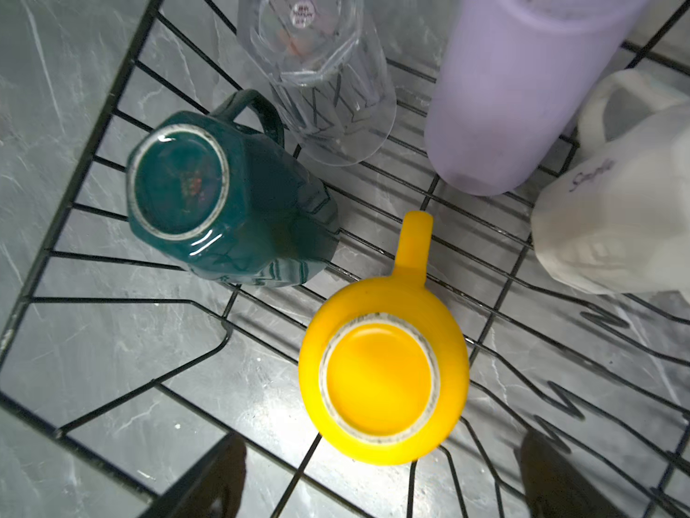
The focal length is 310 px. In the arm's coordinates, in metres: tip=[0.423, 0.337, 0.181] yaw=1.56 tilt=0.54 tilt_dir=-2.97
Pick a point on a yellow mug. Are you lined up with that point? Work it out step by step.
Yellow mug: pixel (384, 363)
Spot straight below the gripper: (383, 406)
Error right in the picture ≈ 0.000 m
Error up in the picture ≈ 0.017 m
Picture right, in the arm's axes = (cos(yaw), sin(yaw)) = (cos(1.56), sin(1.56)) = (0.011, 1.000)
Picture up, in the arm's axes = (-sin(yaw), cos(yaw)) = (-1.000, 0.011)
Move = error right × picture right + error up × picture up = 0.000 × (0.011, 1.000) + 0.017 × (-1.000, 0.011) = (-0.017, 0.000) m
Target = tip + move = (0.423, 0.337) + (-0.017, 0.000) = (0.406, 0.337) m
Length of the move = √((-0.017)² + 0.000²) = 0.017 m
Lined up (within 0.02 m)? 0.017 < 0.02, so yes
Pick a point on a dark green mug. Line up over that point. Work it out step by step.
Dark green mug: pixel (229, 206)
Spot straight below the gripper: (383, 406)
Error right in the picture ≈ -0.063 m
Error up in the picture ≈ 0.077 m
Picture right, in the arm's axes = (cos(yaw), sin(yaw)) = (cos(1.56), sin(1.56)) = (0.011, 1.000)
Picture up, in the arm's axes = (-sin(yaw), cos(yaw)) = (-1.000, 0.011)
Move = error right × picture right + error up × picture up = -0.063 × (0.011, 1.000) + 0.077 × (-1.000, 0.011) = (-0.078, -0.062) m
Target = tip + move = (0.423, 0.337) + (-0.078, -0.062) = (0.345, 0.275) m
Length of the move = √((-0.078)² + (-0.062)²) = 0.100 m
Lined up before moving (within 0.02 m)? 0.100 ≥ 0.02, so no
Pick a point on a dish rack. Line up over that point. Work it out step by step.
Dish rack: pixel (604, 316)
Spot straight below the gripper: (383, 406)
Error right in the picture ≈ 0.157 m
Error up in the picture ≈ 0.031 m
Picture right, in the arm's axes = (cos(yaw), sin(yaw)) = (cos(1.56), sin(1.56)) = (0.011, 1.000)
Picture up, in the arm's axes = (-sin(yaw), cos(yaw)) = (-1.000, 0.011)
Move = error right × picture right + error up × picture up = 0.157 × (0.011, 1.000) + 0.031 × (-1.000, 0.011) = (-0.029, 0.157) m
Target = tip + move = (0.423, 0.337) + (-0.029, 0.157) = (0.394, 0.494) m
Length of the move = √((-0.029)² + 0.157²) = 0.160 m
Lined up before moving (within 0.02 m)? 0.160 ≥ 0.02, so no
